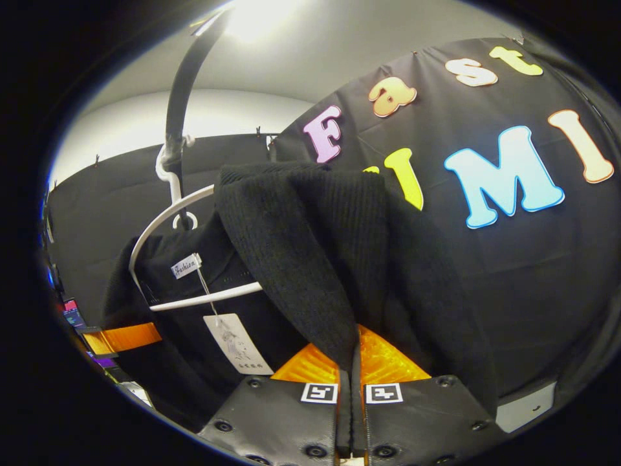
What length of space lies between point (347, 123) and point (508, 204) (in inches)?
31.50

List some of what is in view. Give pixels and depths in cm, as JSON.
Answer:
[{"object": "paper tag", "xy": [235, 343], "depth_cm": 17.2}]

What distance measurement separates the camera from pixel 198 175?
1.068 meters

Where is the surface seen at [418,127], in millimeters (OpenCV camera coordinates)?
(368, -444, 586)

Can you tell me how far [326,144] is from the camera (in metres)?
0.965

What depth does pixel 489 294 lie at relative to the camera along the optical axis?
0.428 metres

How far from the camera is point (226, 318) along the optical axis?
0.565ft

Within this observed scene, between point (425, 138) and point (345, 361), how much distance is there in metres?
0.766

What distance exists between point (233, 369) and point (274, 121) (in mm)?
2746

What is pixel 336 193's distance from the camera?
0.412 ft

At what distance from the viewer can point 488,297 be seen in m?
0.429

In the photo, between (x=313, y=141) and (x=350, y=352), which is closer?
(x=350, y=352)

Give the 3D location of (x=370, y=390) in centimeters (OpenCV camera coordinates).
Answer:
(1.9, 6.9, 5.5)

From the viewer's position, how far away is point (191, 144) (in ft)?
0.534

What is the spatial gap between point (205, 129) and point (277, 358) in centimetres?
258.9

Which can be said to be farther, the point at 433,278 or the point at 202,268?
the point at 202,268

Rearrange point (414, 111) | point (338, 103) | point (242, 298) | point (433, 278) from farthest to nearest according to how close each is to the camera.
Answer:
point (338, 103), point (414, 111), point (242, 298), point (433, 278)

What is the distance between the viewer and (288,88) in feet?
6.571
